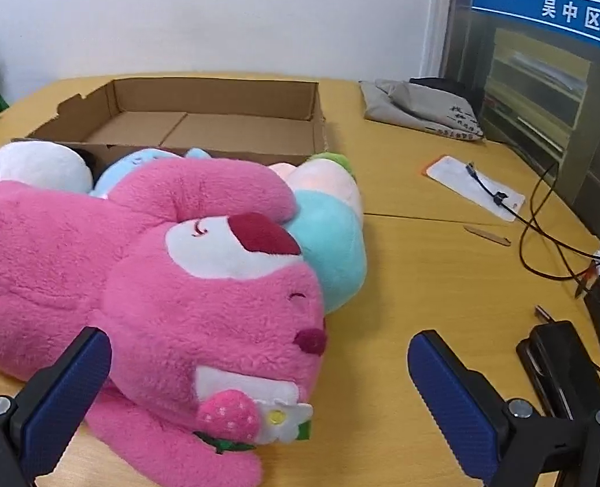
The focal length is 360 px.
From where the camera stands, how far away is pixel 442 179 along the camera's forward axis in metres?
0.57

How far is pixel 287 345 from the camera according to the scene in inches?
6.68

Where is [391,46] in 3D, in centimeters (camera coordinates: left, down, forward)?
(-32.1, -64.1, 102.5)

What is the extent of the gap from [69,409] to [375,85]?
106.5cm

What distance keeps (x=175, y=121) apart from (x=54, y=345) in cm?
56.3

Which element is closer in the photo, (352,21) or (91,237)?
(91,237)

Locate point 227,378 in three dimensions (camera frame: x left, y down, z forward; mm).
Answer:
(32, 64, 156)

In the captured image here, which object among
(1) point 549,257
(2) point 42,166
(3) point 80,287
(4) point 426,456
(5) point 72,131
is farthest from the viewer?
(5) point 72,131

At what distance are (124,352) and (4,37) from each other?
151.0cm

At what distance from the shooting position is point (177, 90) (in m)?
0.64

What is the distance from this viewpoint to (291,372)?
16.5cm

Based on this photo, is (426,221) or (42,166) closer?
(42,166)

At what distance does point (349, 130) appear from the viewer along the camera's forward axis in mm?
708

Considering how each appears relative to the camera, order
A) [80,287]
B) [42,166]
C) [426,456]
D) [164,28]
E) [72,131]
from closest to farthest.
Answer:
1. [80,287]
2. [426,456]
3. [42,166]
4. [72,131]
5. [164,28]

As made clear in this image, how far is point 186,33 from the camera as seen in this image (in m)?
0.97

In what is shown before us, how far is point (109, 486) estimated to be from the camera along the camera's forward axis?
17.6 centimetres

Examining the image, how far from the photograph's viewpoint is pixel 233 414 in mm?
143

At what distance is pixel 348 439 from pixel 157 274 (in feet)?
0.60

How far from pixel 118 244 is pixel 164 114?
22.40 inches

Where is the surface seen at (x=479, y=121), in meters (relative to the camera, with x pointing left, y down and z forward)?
(-0.570, -0.364, 0.962)

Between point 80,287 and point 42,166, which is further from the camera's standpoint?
point 42,166

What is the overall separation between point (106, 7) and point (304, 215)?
116.0cm

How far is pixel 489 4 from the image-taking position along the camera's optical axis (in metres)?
0.79
